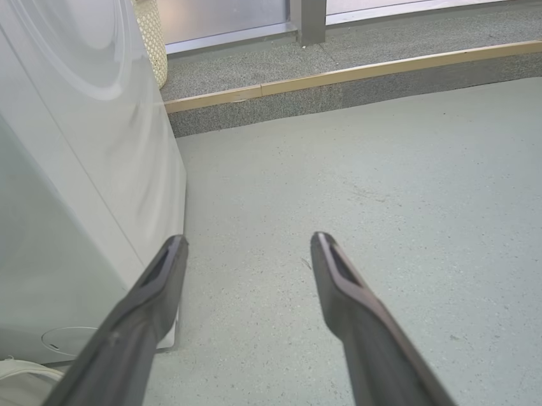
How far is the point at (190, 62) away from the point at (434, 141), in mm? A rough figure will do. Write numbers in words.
eight hundred fifteen millimetres
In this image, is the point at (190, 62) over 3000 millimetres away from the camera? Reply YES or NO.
NO
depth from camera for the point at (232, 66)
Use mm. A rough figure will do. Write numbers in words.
one thousand eighteen millimetres
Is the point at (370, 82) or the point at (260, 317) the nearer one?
the point at (260, 317)
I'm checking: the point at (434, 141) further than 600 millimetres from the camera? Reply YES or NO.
YES
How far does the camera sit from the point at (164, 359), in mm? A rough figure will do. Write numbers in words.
four hundred eighty-seven millimetres
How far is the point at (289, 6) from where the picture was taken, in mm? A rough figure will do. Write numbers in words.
one thousand ninety-four millimetres
